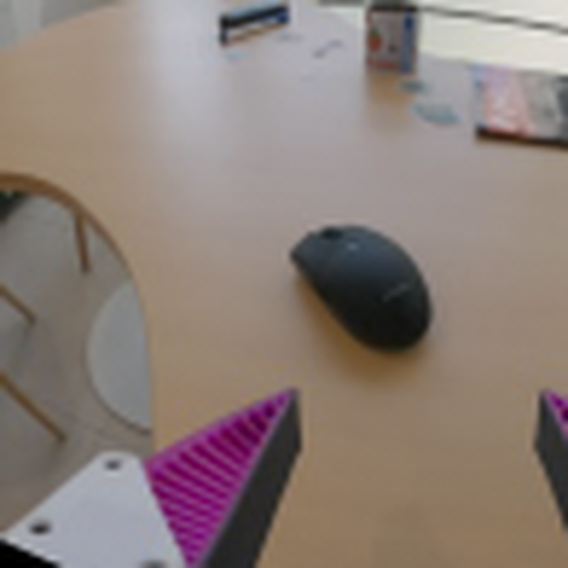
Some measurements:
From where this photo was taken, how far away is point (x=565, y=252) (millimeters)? 337 mm
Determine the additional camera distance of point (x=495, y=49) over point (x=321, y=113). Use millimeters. 1157 mm
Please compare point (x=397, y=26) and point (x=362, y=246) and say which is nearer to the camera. point (x=362, y=246)
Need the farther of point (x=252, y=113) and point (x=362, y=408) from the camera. point (x=252, y=113)
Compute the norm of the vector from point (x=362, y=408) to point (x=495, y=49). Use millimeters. 1872 mm
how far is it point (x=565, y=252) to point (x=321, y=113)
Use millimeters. 303 mm
